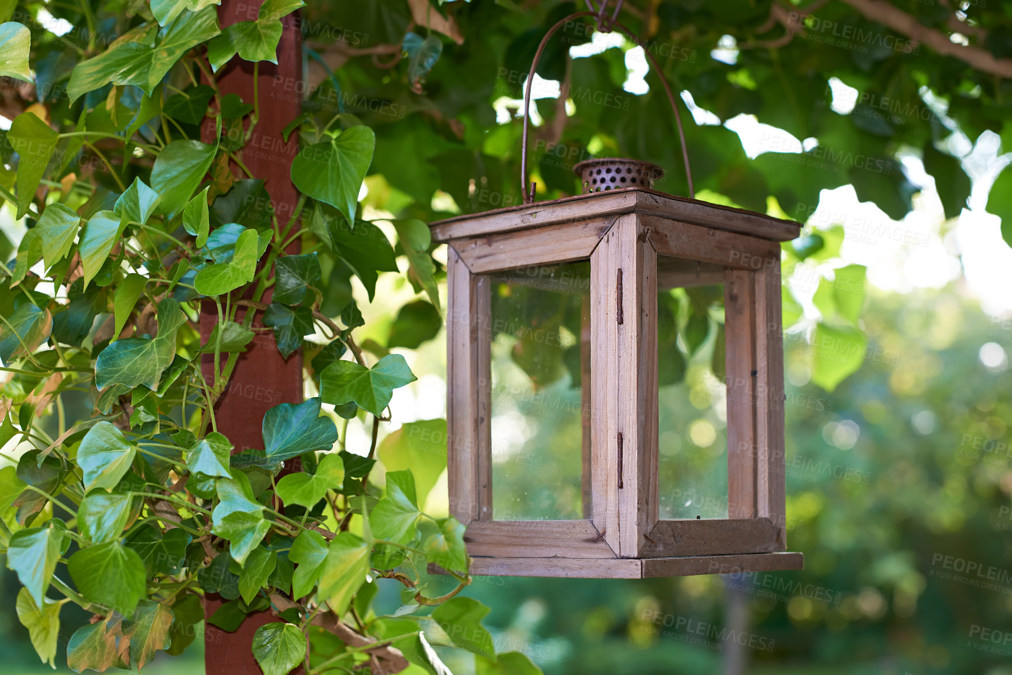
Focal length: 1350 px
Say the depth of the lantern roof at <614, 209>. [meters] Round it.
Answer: 0.82 m.
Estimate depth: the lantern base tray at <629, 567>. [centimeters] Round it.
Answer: 80 cm.
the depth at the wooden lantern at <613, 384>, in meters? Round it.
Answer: 0.82 m.
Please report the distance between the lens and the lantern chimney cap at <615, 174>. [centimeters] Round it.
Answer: 87 cm.
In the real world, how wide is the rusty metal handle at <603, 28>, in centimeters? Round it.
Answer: 13 cm.
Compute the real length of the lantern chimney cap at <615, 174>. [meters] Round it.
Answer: 0.06 m.
